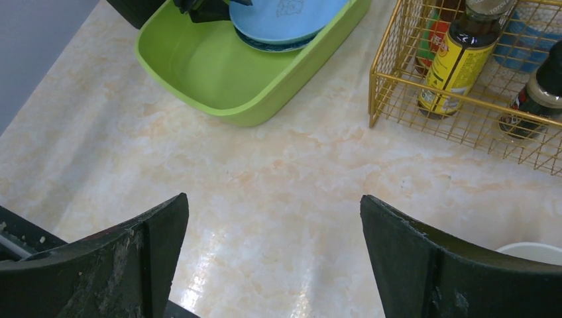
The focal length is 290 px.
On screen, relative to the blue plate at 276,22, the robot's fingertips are lower.
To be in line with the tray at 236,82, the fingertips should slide 3 in to the left.
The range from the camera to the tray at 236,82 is 18 in.
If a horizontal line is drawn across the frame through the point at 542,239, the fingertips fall above it.
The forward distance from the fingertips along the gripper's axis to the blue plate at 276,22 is 16 in.
